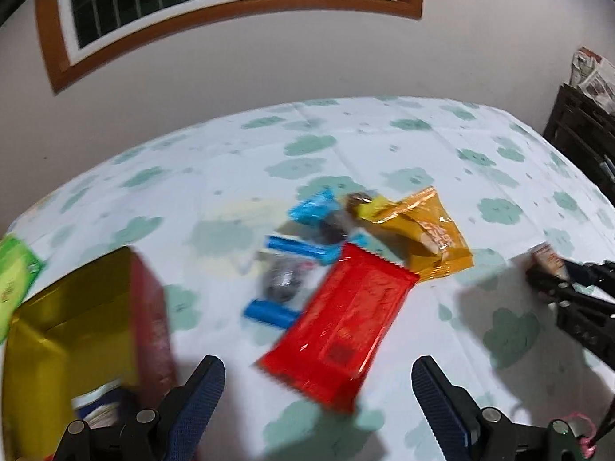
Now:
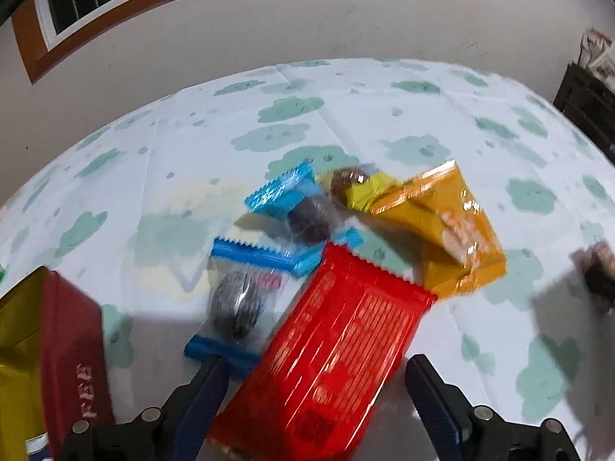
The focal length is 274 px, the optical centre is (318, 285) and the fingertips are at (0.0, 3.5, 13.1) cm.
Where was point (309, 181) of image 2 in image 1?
[332, 201]
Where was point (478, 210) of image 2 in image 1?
[449, 221]
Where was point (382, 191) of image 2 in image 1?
[381, 208]
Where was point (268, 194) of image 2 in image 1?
[303, 208]
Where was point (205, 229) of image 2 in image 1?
[253, 232]
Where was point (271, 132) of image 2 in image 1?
[296, 164]
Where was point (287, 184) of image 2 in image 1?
[317, 202]
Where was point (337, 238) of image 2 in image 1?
[351, 239]
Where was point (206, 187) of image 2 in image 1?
[250, 203]
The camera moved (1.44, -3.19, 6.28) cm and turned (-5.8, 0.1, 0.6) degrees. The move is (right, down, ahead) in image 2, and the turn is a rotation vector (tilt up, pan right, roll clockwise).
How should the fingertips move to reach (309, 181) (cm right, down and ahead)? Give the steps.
Same point in image 1: (332, 201)
Lens distortion: small
Corrected for the turn = (332, 201) rotated by (5.8, -0.1, -0.6) degrees = (331, 169)
Parallax in x = 331 - 309 = 22 px
Pixels from centre = 331 - 318 = 13 px
Depth = (focal length * move right - pixels from centre * move ahead) / parallax = (274 * 1.44 - 13 * 6.28) / 22 = (394.56 - 81.64) / 22 = 312.92 / 22 = 14.2 cm
Right of the camera: about -0.5 cm
Down from the camera: about -5.7 cm
From the fingertips = (right, down, depth) - fingertips = (-0.5, -5.7, 14.2) - (0.0, 3.5, 13.1) = (-0.5, -9.2, 1.1) cm
If I closed now, would that point be between the fingertips? no
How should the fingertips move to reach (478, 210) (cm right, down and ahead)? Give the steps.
Same point in image 1: (449, 221)
Lens distortion: too large to triangulate
Estimated depth: about 13.6 cm
Right of the camera: about 9.3 cm
Down from the camera: about -4.4 cm
From the fingertips = (right, down, depth) - fingertips = (9.3, -4.4, 13.6) - (0.0, 3.5, 13.1) = (9.3, -7.9, 0.5) cm
If I closed now, would that point be between the fingertips? no
